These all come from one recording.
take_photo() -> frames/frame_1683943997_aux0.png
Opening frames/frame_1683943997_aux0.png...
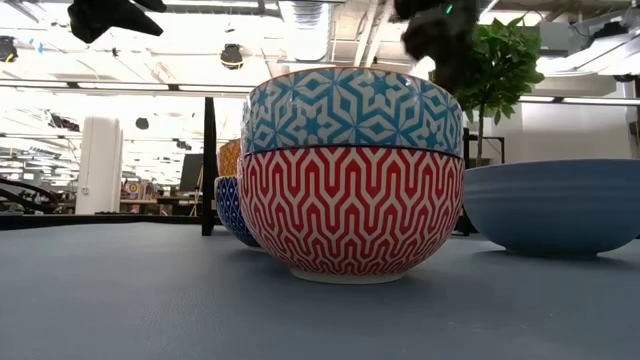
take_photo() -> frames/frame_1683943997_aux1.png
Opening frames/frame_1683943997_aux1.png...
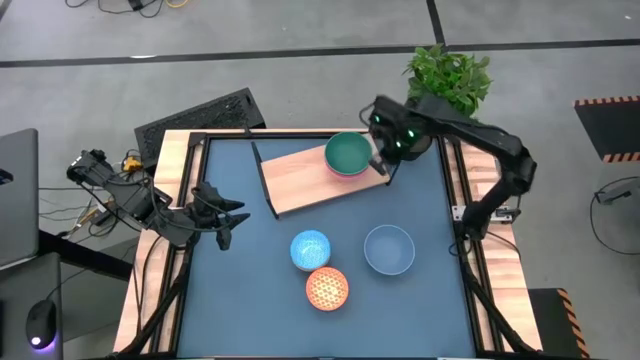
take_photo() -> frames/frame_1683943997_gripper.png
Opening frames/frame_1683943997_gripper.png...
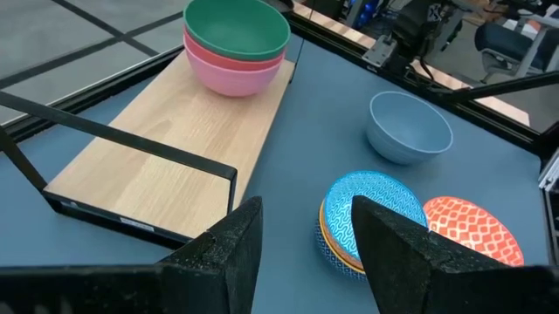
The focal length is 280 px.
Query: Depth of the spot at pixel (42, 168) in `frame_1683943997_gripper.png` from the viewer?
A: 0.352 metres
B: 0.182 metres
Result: A
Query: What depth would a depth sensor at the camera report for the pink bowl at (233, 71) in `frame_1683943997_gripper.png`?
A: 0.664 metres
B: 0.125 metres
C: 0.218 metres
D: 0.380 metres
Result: D
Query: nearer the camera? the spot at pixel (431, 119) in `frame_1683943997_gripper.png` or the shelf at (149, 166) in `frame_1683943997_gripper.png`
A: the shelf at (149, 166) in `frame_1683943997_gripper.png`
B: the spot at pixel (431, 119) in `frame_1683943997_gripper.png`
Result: A
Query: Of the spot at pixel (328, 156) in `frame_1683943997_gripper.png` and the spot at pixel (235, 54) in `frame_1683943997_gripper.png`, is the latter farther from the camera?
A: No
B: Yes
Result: A
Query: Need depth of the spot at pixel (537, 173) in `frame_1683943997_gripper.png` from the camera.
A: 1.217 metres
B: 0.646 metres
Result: B
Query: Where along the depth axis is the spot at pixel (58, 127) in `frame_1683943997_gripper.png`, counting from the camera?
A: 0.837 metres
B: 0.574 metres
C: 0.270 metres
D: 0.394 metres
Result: D
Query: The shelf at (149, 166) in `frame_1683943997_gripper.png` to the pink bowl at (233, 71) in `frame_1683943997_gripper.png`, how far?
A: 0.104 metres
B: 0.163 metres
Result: B
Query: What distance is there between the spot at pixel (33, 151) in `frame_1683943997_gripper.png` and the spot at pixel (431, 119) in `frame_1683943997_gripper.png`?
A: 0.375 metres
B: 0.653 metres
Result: B
